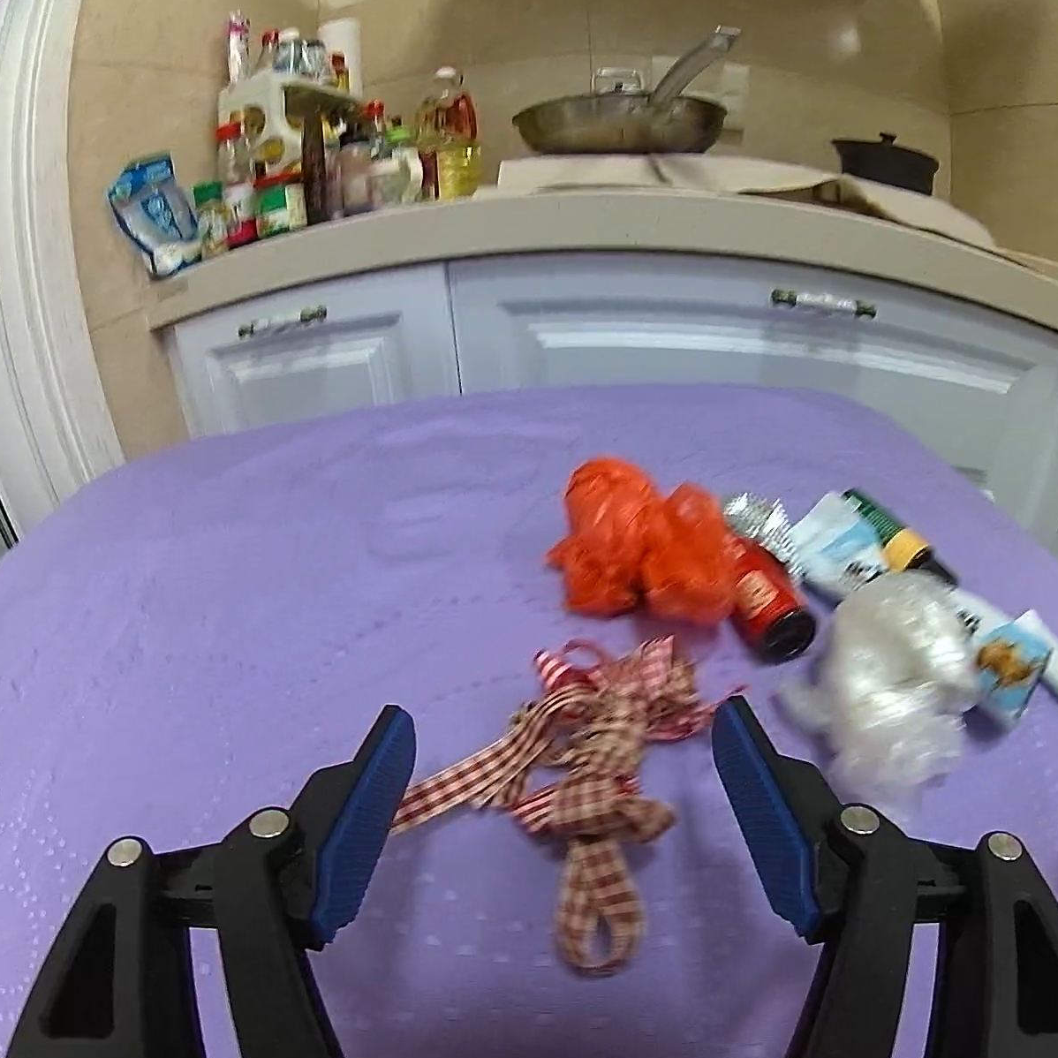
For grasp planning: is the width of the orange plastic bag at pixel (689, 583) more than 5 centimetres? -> No.
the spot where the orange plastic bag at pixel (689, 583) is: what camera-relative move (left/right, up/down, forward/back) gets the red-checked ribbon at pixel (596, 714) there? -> Right by 3.1 centimetres, then up by 3.5 centimetres, then forward by 2.6 centimetres.
